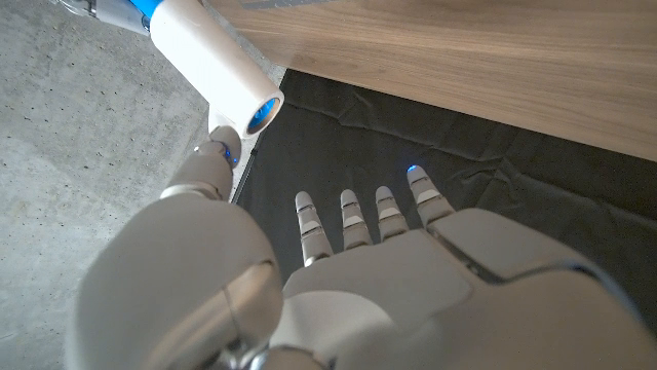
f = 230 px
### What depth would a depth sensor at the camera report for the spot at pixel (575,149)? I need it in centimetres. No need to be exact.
approx. 34 centimeters

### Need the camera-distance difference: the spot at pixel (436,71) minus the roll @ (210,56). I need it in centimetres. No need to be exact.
approx. 21 centimeters

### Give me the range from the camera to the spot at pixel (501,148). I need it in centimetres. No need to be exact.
approx. 39 centimeters

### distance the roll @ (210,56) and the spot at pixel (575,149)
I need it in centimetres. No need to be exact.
approx. 48 centimeters

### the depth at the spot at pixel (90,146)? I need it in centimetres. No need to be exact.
approx. 67 centimeters

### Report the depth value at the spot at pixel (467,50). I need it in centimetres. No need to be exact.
approx. 30 centimeters

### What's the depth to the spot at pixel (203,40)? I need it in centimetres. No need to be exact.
approx. 17 centimeters

